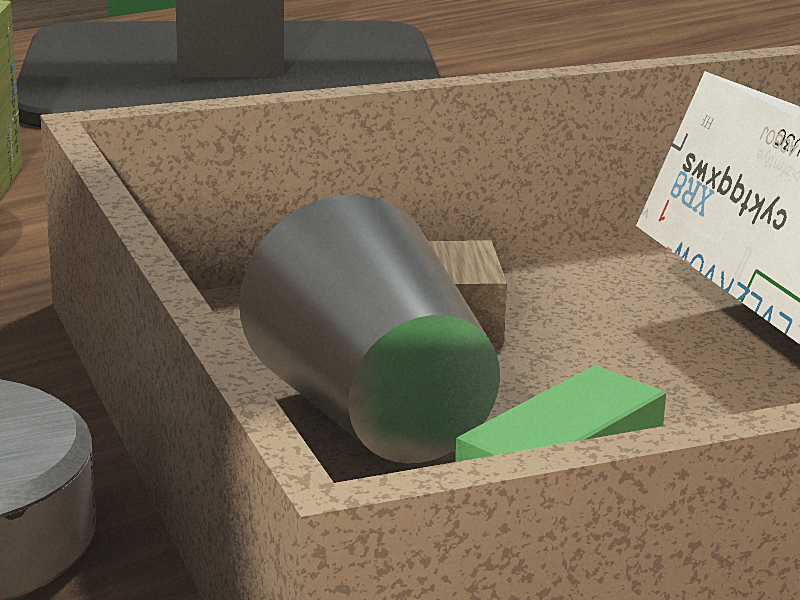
1. If I'm looking through this camera, how far away is the monitor seen at (210, 58)?
about 35.7 in
2. Need depth of the cup seen at (369, 327) from the camera.
about 20.3 in
3. How much is the distance from the cup seen at (369, 327) to the monitor seen at (210, 58)?
about 16.7 in
4. At what distance from the camera does the point at (556, 395) appear?
about 20.2 in
5. Estimate the camera's range to the point at (133, 252).
about 20.4 in
6. Find which of the point at (628, 51) and the point at (605, 210) lies farther from the camera.
the point at (628, 51)
7. Please report the distance between the lens and the point at (525, 86).
about 27.3 in
8. How far back from the lens is the point at (603, 422)?
about 19.6 in
